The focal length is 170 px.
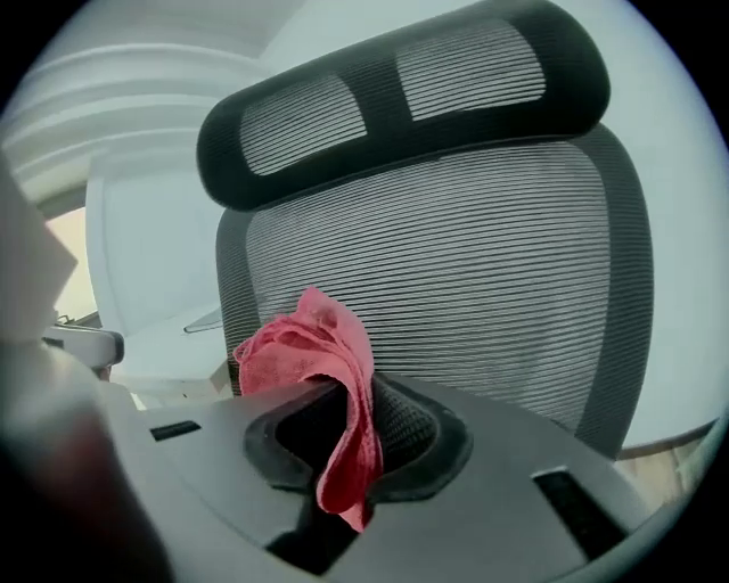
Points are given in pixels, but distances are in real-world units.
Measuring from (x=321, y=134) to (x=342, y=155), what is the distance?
0.090ft

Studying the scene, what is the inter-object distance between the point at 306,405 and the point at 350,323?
5.9 cm

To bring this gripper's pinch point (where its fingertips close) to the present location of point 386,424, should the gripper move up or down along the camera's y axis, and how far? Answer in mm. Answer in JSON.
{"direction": "down", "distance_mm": 26}

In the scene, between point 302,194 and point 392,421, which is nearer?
point 392,421

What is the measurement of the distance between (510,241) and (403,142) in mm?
111

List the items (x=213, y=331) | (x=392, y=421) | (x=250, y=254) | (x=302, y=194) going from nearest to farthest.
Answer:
(x=392, y=421), (x=302, y=194), (x=250, y=254), (x=213, y=331)

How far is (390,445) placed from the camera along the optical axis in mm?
79

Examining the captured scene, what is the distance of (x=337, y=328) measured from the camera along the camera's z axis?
0.376ft

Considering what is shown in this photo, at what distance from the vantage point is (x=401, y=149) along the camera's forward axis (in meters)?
0.114

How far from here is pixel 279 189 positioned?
145mm

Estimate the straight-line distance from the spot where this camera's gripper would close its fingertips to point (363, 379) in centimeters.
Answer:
1.0

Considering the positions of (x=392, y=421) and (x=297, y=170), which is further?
(x=297, y=170)

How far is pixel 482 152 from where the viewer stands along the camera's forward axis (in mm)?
99

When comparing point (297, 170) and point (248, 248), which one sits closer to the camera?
point (297, 170)

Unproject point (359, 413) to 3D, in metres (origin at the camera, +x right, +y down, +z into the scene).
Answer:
(-0.003, 0.080, 0.095)

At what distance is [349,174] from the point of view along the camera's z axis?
0.447ft

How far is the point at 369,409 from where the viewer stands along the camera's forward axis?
97mm

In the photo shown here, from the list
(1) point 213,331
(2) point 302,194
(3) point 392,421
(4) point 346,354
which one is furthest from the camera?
(1) point 213,331

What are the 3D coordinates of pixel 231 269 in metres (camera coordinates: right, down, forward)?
(-0.188, -0.027, 0.208)

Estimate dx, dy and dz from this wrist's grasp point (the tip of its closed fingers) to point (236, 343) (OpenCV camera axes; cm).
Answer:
(-15.8, 1.8, 8.0)

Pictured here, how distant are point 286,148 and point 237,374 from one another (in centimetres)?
25.6

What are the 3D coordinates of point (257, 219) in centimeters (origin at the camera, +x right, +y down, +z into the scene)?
(-14.9, -9.7, 20.9)

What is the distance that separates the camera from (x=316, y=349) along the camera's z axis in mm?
114

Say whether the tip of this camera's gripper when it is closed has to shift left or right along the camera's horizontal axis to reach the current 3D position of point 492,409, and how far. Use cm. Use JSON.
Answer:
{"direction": "right", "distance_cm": 6.0}

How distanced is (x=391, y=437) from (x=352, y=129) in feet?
0.717

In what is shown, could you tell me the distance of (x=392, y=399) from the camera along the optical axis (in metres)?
0.080

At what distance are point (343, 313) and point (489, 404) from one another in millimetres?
98
